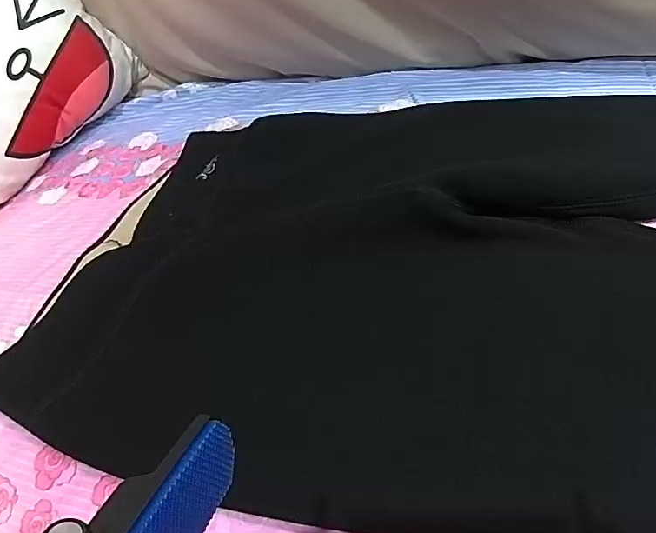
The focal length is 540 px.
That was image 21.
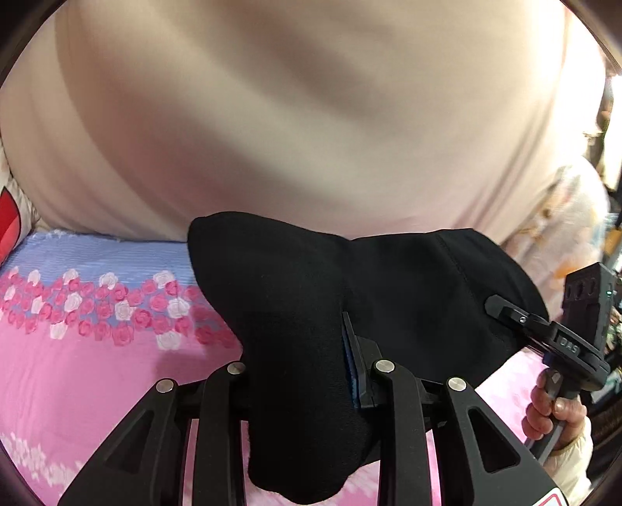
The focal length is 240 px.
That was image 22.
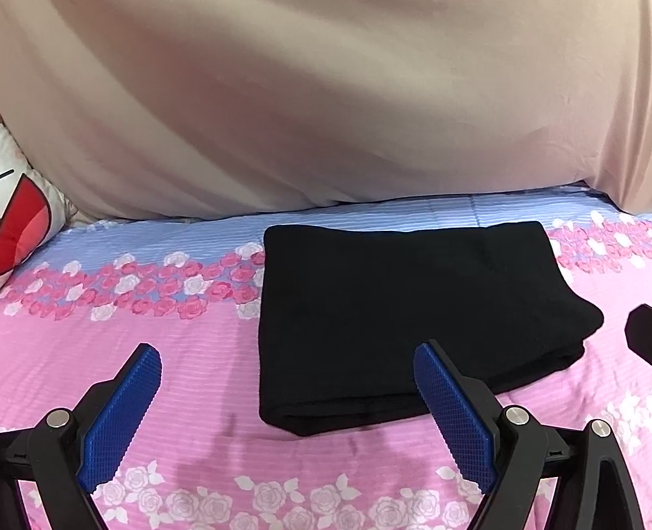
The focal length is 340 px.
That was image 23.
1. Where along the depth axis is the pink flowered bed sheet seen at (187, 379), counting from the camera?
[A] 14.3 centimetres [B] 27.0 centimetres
B
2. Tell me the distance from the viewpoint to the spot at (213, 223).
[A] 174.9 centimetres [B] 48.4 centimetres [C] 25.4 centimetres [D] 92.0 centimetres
B
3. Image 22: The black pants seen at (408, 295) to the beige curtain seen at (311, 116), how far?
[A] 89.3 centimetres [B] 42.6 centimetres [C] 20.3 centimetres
C
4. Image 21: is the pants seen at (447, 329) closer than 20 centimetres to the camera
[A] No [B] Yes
A
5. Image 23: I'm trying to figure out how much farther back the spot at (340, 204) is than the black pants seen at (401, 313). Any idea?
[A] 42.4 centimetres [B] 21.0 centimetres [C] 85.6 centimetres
B
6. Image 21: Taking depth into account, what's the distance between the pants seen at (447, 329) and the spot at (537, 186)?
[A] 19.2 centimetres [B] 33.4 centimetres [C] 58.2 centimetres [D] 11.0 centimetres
D
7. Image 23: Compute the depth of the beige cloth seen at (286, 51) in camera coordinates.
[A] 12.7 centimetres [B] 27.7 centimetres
B
